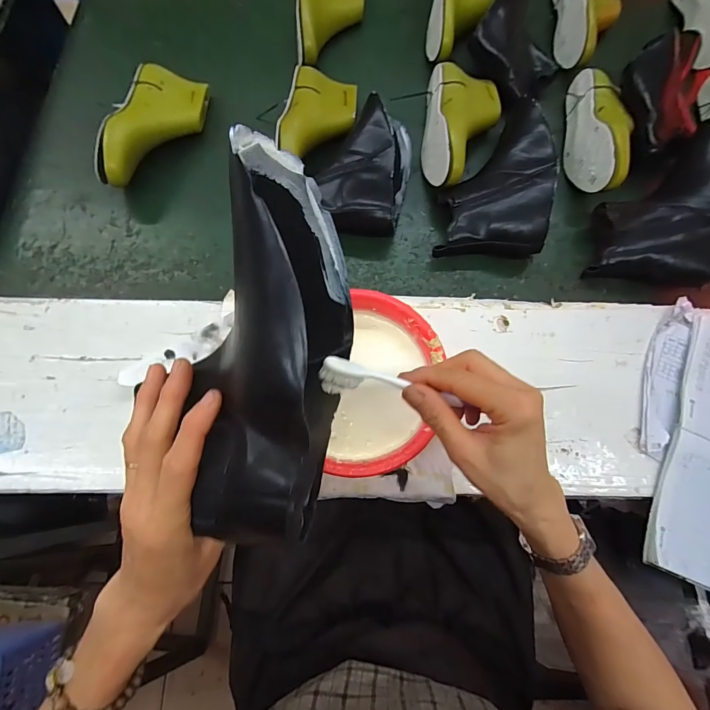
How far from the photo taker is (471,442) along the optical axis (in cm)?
26.3

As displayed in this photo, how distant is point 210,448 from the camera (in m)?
0.223

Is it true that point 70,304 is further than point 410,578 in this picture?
Yes

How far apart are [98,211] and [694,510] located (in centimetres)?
88.0

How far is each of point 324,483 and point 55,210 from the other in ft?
1.877

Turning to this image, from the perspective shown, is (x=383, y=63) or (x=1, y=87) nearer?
(x=383, y=63)

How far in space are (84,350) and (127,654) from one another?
350mm

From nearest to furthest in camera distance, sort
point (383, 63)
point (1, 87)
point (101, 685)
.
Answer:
point (101, 685) < point (383, 63) < point (1, 87)

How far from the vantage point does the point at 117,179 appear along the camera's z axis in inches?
20.69

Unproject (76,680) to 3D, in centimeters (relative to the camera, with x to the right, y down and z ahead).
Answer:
(-18.8, 21.9, 24.8)

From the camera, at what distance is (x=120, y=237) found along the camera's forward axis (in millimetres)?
548

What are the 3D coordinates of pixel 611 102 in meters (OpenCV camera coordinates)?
(0.384, -0.378, 0.551)

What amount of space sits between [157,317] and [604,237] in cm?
62.7

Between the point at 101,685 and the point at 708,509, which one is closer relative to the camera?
the point at 101,685

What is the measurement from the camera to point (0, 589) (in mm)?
483

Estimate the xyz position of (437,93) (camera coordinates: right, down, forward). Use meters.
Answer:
(0.127, -0.403, 0.568)

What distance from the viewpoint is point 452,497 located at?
42.6 centimetres

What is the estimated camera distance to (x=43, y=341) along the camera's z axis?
1.496 ft

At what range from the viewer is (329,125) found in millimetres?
548

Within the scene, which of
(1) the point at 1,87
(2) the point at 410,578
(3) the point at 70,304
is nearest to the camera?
(2) the point at 410,578

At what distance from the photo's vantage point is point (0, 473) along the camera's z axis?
1.366 feet

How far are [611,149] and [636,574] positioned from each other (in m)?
0.591

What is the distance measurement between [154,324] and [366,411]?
0.944ft
